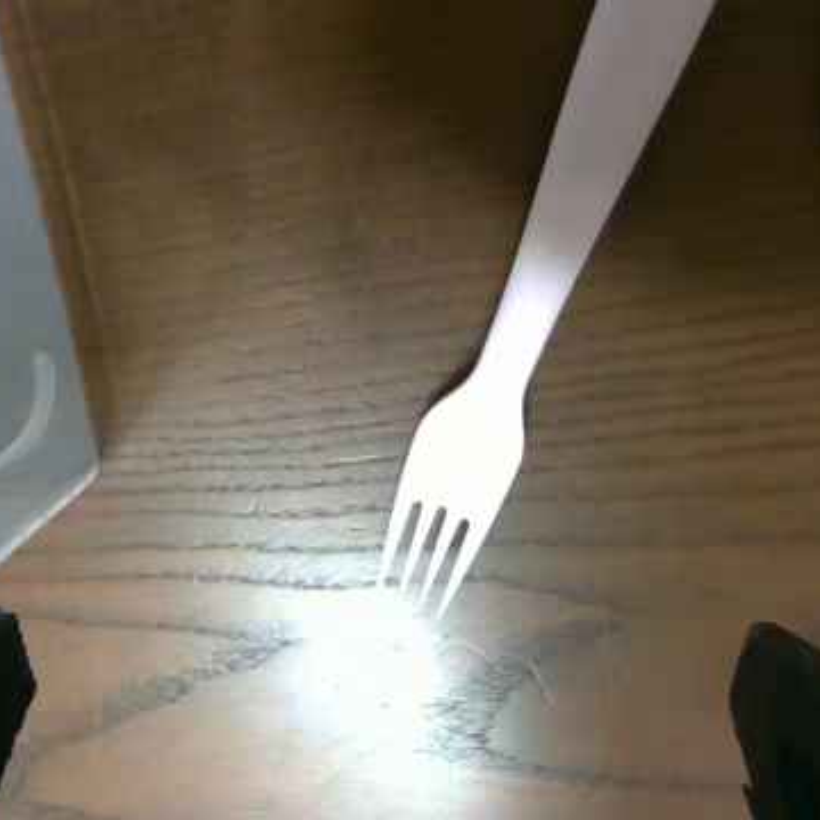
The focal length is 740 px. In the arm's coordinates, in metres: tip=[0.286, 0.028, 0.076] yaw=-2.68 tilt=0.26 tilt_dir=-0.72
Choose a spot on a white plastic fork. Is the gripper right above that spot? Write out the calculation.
White plastic fork: at (463, 456)
Going straight down, the gripper lands at: (406, 482)
Gap right in the picture ≈ 0.013 m
Gap up in the picture ≈ 0.008 m
Picture right, in the arm's axes = (cos(yaw), sin(yaw)) = (cos(-2.68), sin(-2.68)) = (-0.895, -0.445)
Picture up, in the arm's axes = (-sin(yaw), cos(yaw)) = (0.445, -0.895)
Move = gap right · picture right + gap up · picture up = 0.013 · (-0.895, -0.445) + 0.008 · (0.445, -0.895) = (-0.008, -0.013) m
Goal = tip + move = (0.286, 0.028) + (-0.008, -0.013) = (0.278, 0.015) m
Length of the move = √((-0.008)² + (-0.013)²) = 0.015 m
Lined up (within 0.02 m)? 0.015 < 0.02, so yes
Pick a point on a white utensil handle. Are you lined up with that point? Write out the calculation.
White utensil handle: at (641, 35)
Going straight down, the gripper lands at: (406, 482)
Gap right in the picture ≈ 0.047 m
Gap up in the picture ≈ 0.099 m
Picture right, in the arm's axes = (cos(yaw), sin(yaw)) = (cos(-2.68), sin(-2.68)) = (-0.895, -0.445)
Picture up, in the arm's axes = (-sin(yaw), cos(yaw)) = (0.445, -0.895)
Move = gap right · picture right + gap up · picture up = 0.047 · (-0.895, -0.445) + 0.099 · (0.445, -0.895) = (0.002, -0.110) m
Goal = tip + move = (0.286, 0.028) + (0.002, -0.110) = (0.288, -0.082) m
Length of the move = √(0.002² + (-0.110)²) = 0.110 m
Lined up (within 0.02 m)? 0.110 ≥ 0.02, so no
